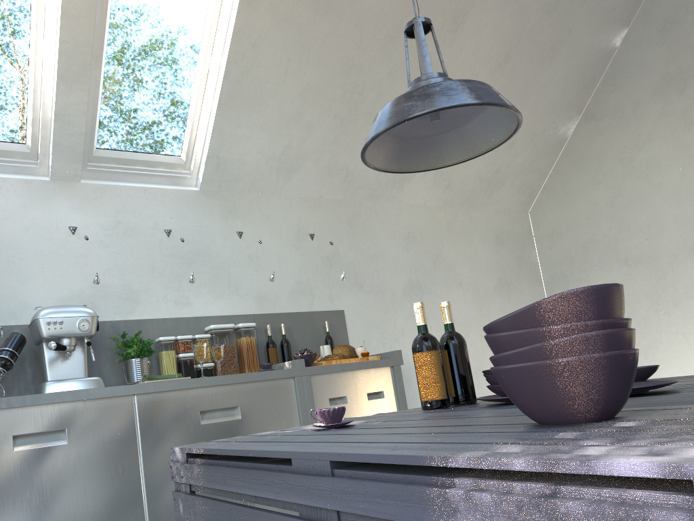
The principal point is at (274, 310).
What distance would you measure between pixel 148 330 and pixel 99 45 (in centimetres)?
169

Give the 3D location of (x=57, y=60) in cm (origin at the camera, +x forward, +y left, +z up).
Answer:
(323, 116, 136)

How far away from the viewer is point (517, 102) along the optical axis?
4858 millimetres

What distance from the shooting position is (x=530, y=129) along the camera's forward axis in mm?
5116

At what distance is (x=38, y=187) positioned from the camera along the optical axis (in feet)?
11.7

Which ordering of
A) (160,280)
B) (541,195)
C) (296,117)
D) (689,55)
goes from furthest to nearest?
1. (541,195)
2. (689,55)
3. (296,117)
4. (160,280)

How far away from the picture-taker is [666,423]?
31.8 inches

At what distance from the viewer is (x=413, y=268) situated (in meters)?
4.91

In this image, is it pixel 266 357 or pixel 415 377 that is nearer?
pixel 266 357

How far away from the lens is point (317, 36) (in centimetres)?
378

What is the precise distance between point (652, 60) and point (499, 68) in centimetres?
131

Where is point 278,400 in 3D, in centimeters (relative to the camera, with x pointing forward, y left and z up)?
(345, -2, -52)

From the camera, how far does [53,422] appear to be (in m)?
2.84

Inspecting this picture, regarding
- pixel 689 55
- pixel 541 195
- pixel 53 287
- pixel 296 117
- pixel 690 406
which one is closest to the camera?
pixel 690 406

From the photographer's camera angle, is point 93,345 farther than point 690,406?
Yes

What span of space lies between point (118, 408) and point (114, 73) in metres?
2.00

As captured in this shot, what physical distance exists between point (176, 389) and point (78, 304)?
2.90 feet

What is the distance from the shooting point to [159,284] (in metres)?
3.82

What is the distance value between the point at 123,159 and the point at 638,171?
412 centimetres

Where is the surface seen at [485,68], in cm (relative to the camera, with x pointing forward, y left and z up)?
(451, -163, 185)

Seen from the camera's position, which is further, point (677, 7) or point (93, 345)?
point (677, 7)

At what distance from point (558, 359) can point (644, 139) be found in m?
4.94

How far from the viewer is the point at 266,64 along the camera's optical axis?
3.75 meters
